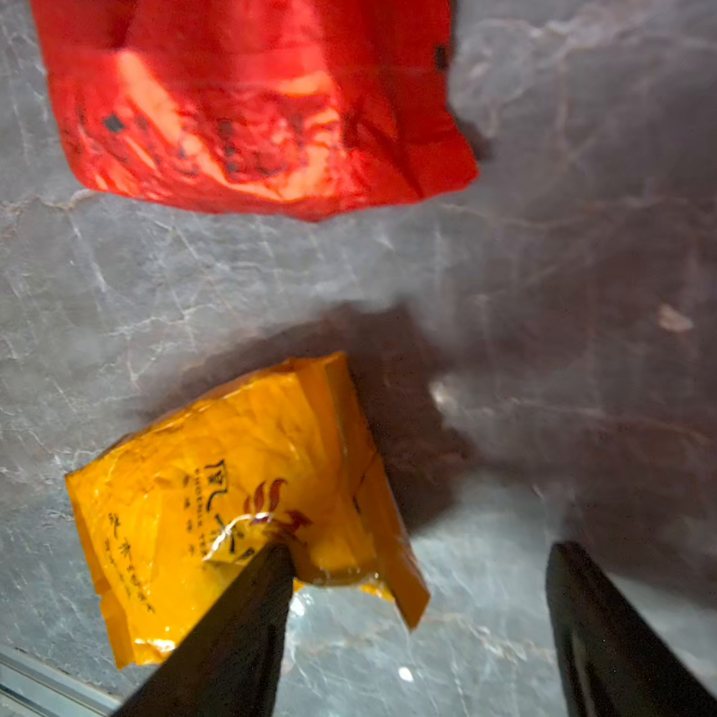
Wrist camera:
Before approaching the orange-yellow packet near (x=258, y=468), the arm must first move 3.4 cm left and 2.2 cm up.
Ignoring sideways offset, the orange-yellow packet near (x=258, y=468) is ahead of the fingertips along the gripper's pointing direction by 0.7 cm.
